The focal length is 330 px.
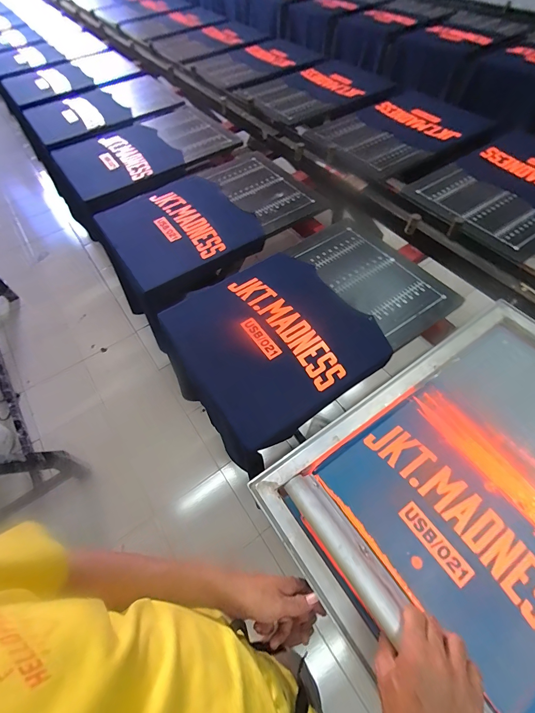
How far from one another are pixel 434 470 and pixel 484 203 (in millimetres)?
790

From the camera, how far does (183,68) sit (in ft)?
4.833

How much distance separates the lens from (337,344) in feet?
2.263

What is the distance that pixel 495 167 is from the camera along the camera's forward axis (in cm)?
99.4

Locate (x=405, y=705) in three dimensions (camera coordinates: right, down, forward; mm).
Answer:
(129, 325, 303)

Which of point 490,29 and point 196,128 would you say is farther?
point 490,29

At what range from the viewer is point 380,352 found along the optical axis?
66.9 cm

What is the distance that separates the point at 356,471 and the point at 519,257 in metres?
0.672

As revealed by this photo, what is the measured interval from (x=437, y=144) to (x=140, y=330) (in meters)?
1.488

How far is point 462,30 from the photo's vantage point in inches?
65.25

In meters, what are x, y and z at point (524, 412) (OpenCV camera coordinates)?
(0.467, 0.102, 0.591)

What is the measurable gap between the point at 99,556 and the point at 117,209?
91.5 centimetres

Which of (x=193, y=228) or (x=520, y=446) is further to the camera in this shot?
(x=193, y=228)

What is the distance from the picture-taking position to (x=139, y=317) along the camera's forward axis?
1.714 m

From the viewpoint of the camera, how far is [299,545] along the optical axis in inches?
19.00

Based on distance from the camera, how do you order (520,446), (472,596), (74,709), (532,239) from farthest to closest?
(532,239)
(520,446)
(472,596)
(74,709)

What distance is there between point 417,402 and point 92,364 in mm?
1502

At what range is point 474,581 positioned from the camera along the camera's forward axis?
46.7 cm

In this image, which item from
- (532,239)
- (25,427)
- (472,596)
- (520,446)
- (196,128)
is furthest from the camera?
(25,427)

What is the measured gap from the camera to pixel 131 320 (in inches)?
68.07

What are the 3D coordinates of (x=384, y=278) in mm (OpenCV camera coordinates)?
(284, -191, 792)

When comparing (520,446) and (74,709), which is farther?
(520,446)

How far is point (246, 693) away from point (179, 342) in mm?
601
